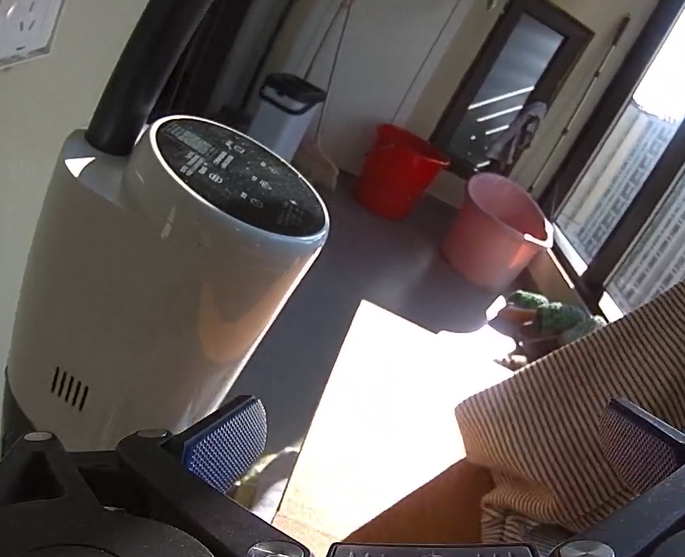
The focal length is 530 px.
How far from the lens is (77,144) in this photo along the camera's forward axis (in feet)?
0.733

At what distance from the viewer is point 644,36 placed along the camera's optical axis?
6.470 ft

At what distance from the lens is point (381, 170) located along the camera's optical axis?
2.110 metres

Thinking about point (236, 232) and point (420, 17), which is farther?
point (420, 17)

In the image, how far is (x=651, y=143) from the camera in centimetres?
183.9

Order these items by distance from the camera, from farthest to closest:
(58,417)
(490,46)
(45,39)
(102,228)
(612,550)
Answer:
(490,46) → (45,39) → (58,417) → (102,228) → (612,550)

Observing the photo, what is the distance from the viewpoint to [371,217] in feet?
7.006

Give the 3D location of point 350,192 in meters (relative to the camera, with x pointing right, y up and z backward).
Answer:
(0.032, 0.365, -2.232)

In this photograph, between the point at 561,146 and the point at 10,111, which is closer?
the point at 10,111

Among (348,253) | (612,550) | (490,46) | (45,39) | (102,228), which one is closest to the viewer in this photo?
(612,550)

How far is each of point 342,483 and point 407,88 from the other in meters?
2.141

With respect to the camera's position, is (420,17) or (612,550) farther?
(420,17)

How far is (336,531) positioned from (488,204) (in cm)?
206.5

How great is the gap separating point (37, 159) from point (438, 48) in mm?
2019

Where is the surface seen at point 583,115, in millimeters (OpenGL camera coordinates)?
(1116, 774, -2208)

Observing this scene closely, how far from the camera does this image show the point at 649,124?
74.27 inches

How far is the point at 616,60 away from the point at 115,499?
8.508 ft

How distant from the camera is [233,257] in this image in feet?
0.720

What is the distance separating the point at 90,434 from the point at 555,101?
2410mm

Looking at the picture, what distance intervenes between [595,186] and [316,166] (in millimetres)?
1246

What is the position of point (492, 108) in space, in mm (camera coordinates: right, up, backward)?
(677, 793, -2278)

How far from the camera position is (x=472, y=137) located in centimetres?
234.8

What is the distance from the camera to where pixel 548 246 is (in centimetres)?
197.7
